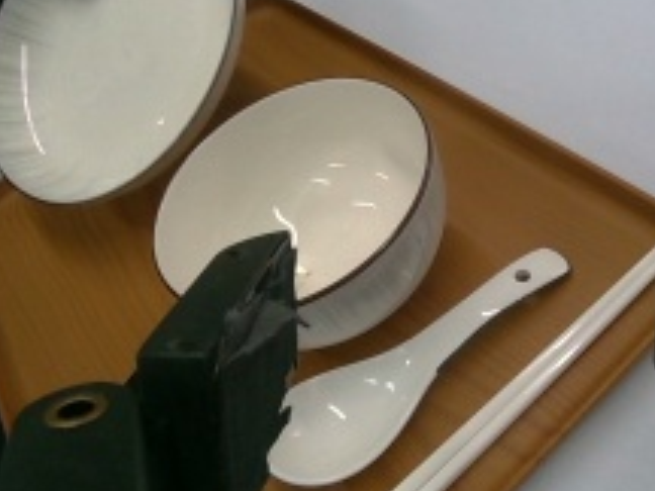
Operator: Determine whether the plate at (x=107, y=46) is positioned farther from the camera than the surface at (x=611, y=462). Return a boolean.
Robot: True
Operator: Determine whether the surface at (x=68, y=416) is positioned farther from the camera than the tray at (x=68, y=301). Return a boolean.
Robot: False
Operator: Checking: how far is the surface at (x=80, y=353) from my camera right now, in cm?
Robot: 34.7 centimetres
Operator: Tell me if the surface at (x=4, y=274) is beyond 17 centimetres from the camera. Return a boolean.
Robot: True
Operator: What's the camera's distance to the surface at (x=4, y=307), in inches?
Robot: 15.6 inches
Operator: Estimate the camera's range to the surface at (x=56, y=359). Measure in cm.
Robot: 35.1 centimetres
